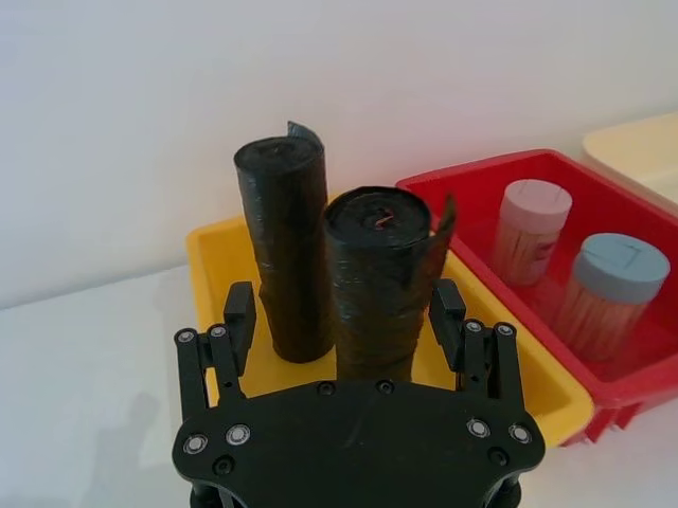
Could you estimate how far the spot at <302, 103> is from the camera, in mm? The distance from the camera to the spot at <302, 103> is 350 mm.
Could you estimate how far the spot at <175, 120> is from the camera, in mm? The distance from the camera to the spot at <175, 120> is 316 mm.
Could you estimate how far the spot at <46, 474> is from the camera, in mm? The distance from the camera to the spot at <46, 474> is 253 mm.
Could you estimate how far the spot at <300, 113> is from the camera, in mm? The distance from the camera to the spot at <300, 113> is 354 mm.
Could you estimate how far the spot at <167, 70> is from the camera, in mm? The distance from the camera to the spot at <167, 70> is 295 mm.
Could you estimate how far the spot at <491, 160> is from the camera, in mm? The distance from the camera to the spot at <491, 160> is 406 mm.
